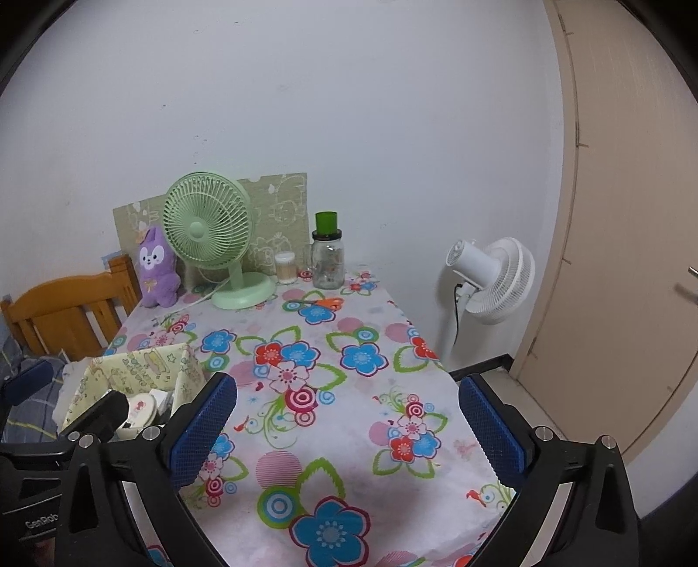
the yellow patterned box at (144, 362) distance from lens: 12 in
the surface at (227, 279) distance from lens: 27 in
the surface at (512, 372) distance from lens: 50 in
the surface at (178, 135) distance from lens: 20 in
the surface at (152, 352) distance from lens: 12 in
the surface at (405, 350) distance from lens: 18 in
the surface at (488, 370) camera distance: 52 in
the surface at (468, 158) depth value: 28 in
